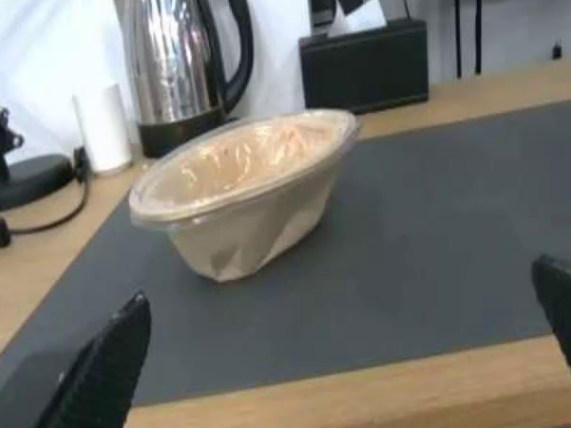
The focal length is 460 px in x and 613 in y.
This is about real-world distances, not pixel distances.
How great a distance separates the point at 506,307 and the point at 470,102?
49.2 cm

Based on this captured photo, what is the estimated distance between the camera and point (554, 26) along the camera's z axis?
2718 mm

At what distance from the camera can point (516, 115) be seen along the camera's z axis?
1.978ft

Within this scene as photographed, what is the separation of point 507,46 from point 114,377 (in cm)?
317.2

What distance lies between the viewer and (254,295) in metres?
0.341

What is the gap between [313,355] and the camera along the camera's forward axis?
270 millimetres

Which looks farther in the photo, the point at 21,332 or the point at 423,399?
the point at 21,332

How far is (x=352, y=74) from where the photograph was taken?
2.404ft

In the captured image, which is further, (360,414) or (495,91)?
(495,91)

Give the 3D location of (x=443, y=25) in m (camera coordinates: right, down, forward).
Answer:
(0.998, -0.892, 2.916)

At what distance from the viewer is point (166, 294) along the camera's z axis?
370mm

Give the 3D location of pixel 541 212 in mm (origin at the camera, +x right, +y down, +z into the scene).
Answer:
(206, -1, 363)

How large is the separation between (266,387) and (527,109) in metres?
0.520

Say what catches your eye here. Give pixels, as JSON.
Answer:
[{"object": "beige oval bowl", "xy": [249, 180]}]

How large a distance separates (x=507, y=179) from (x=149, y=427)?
0.356 meters

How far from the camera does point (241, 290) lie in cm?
35.0

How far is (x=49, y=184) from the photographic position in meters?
0.697

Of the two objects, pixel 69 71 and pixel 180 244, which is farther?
pixel 69 71
